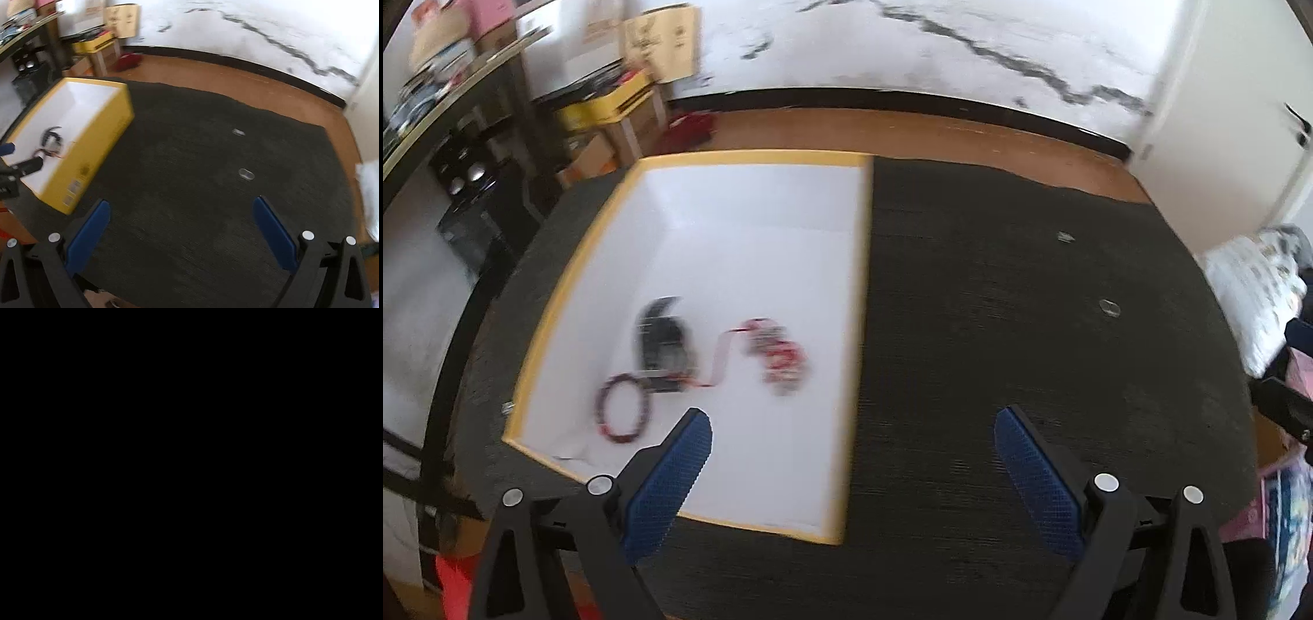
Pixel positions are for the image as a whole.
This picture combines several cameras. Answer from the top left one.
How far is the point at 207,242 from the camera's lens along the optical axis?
0.289 metres

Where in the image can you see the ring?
(247, 174)

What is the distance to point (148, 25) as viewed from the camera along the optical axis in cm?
131.2

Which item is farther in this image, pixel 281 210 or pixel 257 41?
pixel 257 41

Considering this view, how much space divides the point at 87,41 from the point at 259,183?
148.0 centimetres

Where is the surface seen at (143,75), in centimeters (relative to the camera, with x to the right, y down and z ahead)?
(-39.2, -67.4, 136.8)

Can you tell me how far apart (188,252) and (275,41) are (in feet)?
5.241

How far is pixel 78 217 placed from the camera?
29.3cm

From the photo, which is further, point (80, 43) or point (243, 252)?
point (80, 43)

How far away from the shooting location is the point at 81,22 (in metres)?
0.894

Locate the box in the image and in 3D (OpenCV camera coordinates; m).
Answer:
(95, 146), at (-0.197, -0.016, 0.334)

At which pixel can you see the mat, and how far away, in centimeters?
(195,163), 38.2 centimeters

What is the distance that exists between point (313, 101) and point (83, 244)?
182.6 cm

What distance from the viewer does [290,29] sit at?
3.274ft

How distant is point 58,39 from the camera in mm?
895

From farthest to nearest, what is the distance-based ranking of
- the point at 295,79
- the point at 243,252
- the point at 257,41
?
the point at 295,79 → the point at 257,41 → the point at 243,252

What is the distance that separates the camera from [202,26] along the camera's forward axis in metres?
1.226

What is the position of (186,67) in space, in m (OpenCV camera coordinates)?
(-0.018, -0.773, 1.447)

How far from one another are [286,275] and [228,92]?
125.0 centimetres

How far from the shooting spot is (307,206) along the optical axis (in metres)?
0.328
